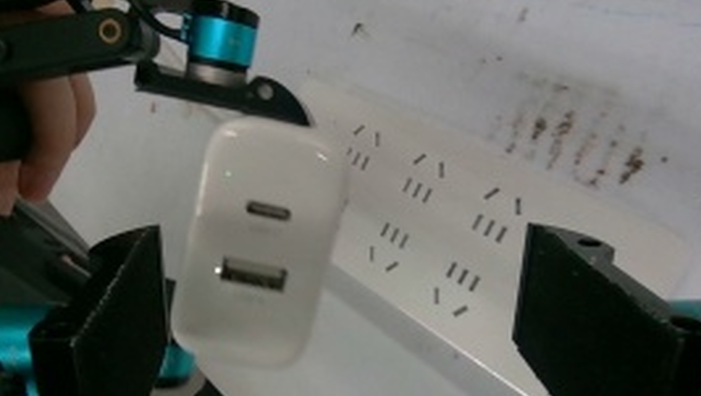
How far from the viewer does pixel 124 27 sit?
128 millimetres

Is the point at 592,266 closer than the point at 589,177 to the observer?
Yes

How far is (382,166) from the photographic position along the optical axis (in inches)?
11.92

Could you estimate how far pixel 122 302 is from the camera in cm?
7.9

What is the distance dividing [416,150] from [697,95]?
11.7 centimetres

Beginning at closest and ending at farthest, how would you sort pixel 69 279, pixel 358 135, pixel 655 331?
pixel 655 331 → pixel 69 279 → pixel 358 135

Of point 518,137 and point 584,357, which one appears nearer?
point 584,357

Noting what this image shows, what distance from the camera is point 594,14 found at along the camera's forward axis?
0.285 m

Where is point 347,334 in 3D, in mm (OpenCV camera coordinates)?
(-2, 79, 329)

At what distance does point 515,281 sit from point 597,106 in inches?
3.57

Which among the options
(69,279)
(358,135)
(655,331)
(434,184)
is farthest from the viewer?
(358,135)

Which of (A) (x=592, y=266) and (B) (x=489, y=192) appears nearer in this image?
(A) (x=592, y=266)

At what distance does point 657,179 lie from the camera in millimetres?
257

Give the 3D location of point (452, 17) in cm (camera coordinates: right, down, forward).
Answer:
(5.4, -9.9, 32.7)

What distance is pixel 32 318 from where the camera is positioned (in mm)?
71

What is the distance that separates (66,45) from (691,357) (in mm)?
132

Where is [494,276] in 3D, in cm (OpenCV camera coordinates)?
(6.3, 3.5, 25.9)

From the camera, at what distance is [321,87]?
33.3 centimetres

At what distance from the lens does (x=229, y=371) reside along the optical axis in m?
0.376

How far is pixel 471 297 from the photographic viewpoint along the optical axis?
263 mm

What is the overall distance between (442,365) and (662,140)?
143 millimetres

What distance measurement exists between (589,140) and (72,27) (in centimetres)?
22.7

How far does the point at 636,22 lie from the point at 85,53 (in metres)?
0.242
